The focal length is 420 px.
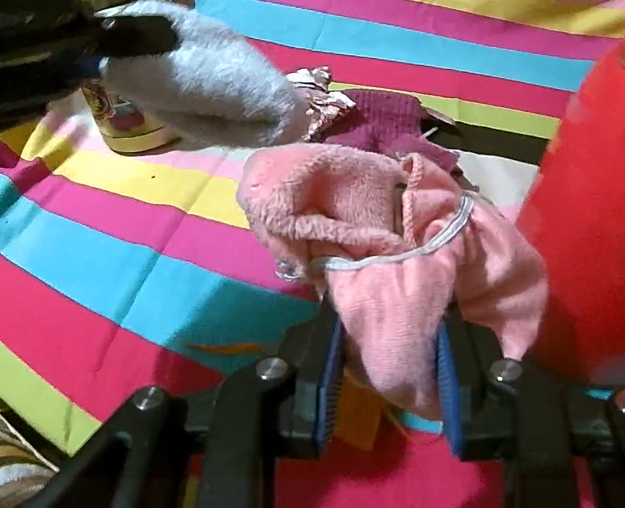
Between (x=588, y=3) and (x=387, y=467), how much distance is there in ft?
1.820

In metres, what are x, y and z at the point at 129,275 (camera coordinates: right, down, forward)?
(-0.140, 0.021, 0.296)

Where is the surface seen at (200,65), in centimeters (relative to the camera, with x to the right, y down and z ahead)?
(-5.0, -7.5, 15.7)

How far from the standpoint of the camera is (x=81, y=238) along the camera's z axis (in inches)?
12.82

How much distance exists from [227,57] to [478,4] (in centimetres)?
43.6

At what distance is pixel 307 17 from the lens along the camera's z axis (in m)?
0.495

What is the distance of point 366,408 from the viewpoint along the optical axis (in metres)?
0.207

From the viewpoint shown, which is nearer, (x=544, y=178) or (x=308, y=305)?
(x=544, y=178)

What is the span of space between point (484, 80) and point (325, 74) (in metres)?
0.194

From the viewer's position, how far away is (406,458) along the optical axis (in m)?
0.199

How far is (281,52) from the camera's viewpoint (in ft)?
1.587

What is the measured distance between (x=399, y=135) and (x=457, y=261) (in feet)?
0.795

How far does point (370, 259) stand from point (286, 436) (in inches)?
2.38

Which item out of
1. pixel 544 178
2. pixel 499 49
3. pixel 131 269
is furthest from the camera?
pixel 499 49

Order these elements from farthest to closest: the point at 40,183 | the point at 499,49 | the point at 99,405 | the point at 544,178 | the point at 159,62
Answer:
1. the point at 499,49
2. the point at 40,183
3. the point at 99,405
4. the point at 544,178
5. the point at 159,62

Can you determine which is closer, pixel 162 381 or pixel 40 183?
pixel 162 381

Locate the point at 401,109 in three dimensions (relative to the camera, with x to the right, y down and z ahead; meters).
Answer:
(0.074, -0.123, 0.333)

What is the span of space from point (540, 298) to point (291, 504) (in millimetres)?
166

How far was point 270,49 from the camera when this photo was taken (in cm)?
48.7

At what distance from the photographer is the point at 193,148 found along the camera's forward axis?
0.382 metres

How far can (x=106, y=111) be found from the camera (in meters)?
0.348

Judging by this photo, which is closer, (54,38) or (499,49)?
(54,38)

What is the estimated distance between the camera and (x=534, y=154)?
32.7cm
